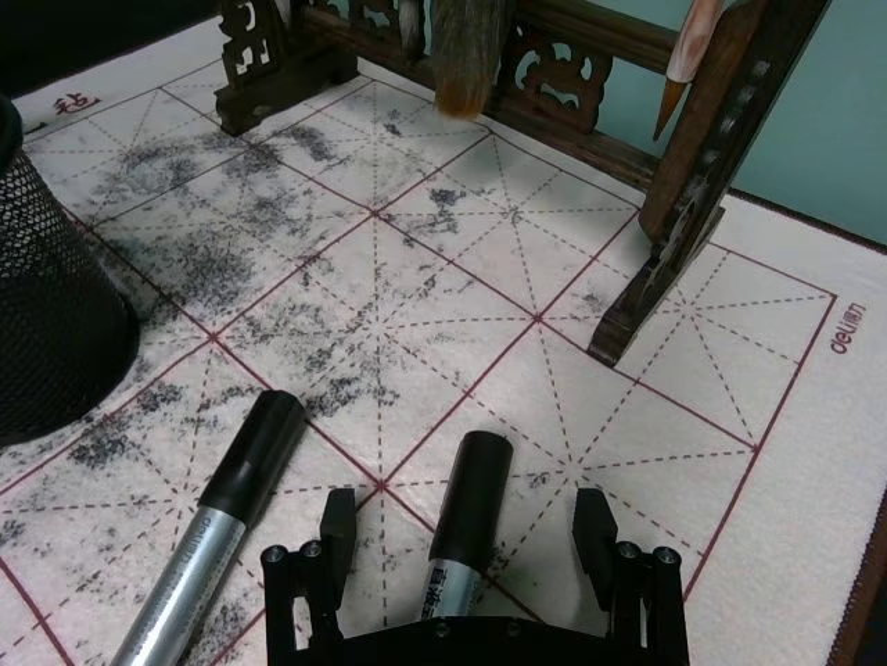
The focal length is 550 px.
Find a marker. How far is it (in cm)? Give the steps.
Position in the image: (236, 496)
Endpoints: (190, 523), (236, 549)
Size in pixels = √((236 − 190)² + (549 − 523)²) = 53 px
True size ≈ 1.7 cm
Distance from the camera = focal length × true size ÷ size in pixels = 550 × 1.7 ÷ 53 = 17.6 cm
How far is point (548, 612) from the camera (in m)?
0.17
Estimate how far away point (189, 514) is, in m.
0.19
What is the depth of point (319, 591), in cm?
12.7
